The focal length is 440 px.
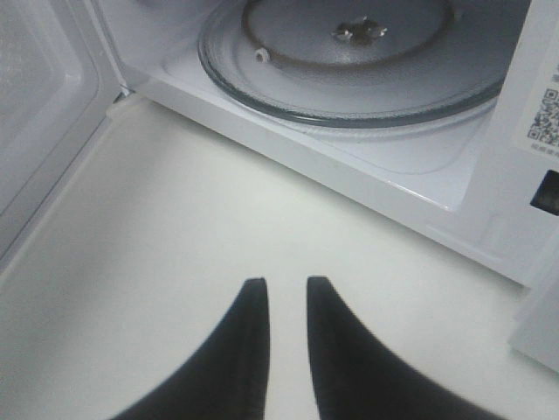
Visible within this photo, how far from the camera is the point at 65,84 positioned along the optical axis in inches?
11.87

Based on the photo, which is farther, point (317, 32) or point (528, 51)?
point (317, 32)

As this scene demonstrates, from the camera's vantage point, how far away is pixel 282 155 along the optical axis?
0.281m

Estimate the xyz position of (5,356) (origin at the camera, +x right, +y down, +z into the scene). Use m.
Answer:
(-0.144, 0.085, 0.231)

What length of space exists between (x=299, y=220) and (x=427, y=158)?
83 millimetres

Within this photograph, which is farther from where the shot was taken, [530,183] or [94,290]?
[94,290]

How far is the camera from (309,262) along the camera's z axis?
25.2 cm

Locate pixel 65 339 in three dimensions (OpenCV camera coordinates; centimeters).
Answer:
(-11.3, 7.7, 23.4)

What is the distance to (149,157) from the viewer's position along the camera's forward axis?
0.312 metres

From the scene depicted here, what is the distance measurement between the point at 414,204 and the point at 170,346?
0.484 feet

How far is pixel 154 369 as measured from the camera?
0.221m

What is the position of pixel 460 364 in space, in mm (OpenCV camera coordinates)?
(88, 82, 215)

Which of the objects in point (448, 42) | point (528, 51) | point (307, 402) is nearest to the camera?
point (528, 51)

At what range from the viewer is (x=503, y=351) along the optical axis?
0.712 feet

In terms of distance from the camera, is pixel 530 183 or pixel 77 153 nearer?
pixel 530 183

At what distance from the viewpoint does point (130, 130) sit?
1.083 feet

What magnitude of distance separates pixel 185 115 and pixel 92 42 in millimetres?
79

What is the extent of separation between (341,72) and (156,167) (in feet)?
0.462

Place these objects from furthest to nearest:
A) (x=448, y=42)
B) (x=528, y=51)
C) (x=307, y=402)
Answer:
(x=448, y=42), (x=307, y=402), (x=528, y=51)

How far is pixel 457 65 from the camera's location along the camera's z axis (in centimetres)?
27.3

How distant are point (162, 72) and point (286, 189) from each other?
0.126m

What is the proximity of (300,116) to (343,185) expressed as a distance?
4.9 cm

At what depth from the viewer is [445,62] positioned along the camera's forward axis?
276 millimetres
